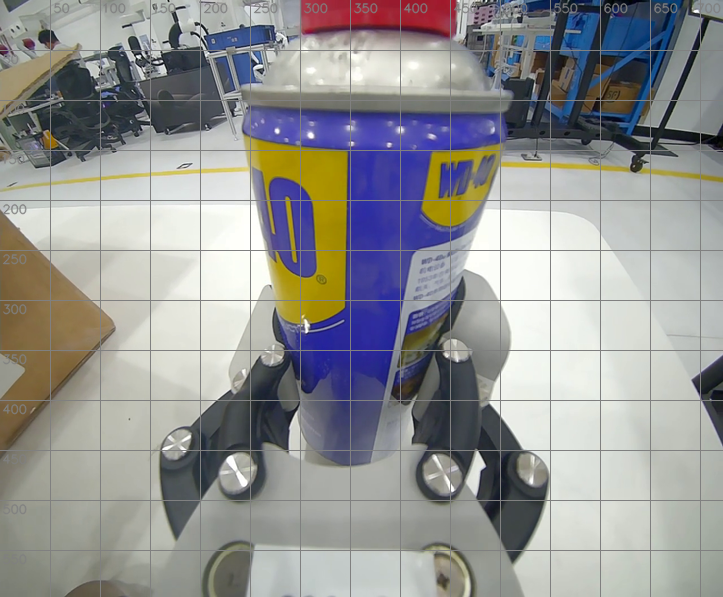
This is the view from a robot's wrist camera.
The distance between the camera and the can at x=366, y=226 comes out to two inches.
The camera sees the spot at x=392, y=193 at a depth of two inches.
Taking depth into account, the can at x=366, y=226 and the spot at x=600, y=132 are one hundred four inches apart.
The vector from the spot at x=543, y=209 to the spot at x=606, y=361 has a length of sixty-one inches.
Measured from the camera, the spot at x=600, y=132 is sixty-eight inches away.
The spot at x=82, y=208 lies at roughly seventeen inches from the camera.
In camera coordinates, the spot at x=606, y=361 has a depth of seven inches.
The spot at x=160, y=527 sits five inches from the camera.
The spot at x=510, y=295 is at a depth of nine inches.
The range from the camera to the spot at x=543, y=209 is fifty-four inches.
